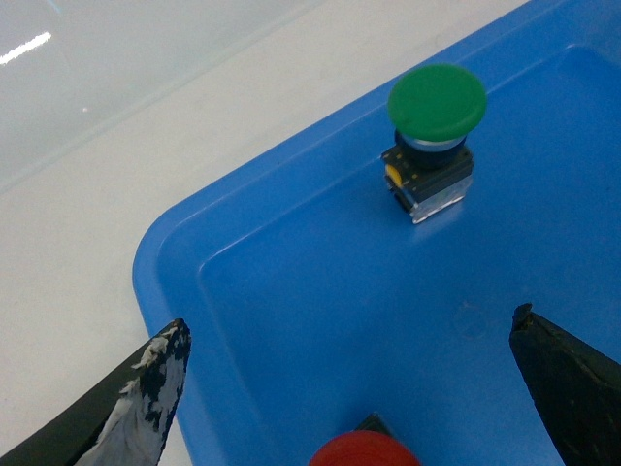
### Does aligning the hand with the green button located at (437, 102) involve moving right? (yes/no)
yes

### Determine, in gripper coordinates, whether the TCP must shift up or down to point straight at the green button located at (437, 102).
up

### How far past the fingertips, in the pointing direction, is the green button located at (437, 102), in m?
0.085

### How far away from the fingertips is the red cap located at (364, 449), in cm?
3.7

